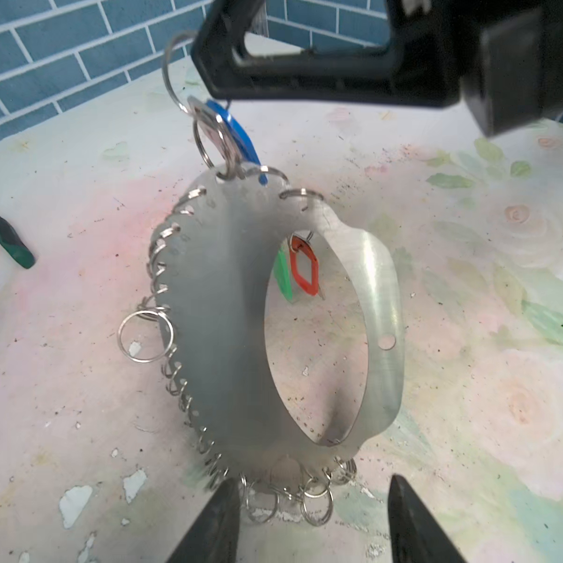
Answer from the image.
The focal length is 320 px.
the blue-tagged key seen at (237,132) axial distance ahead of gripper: 0.077 meters
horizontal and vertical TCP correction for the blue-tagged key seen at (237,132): left by 0.027 meters and up by 0.090 meters
